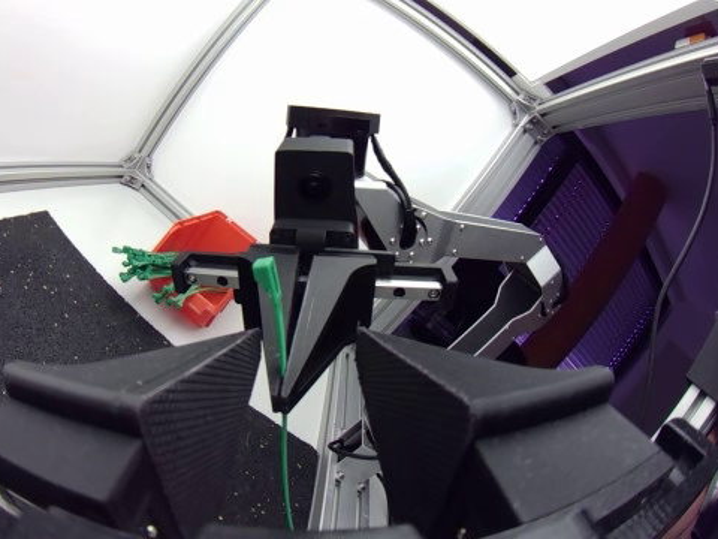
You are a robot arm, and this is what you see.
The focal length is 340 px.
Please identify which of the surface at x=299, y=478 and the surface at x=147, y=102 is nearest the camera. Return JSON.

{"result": "surface at x=299, y=478"}

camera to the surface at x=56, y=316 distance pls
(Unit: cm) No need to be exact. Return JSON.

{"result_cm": 28}

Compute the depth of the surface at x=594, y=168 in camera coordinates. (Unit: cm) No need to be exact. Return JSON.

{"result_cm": 228}

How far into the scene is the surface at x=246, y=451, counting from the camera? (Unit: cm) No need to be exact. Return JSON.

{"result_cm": 37}

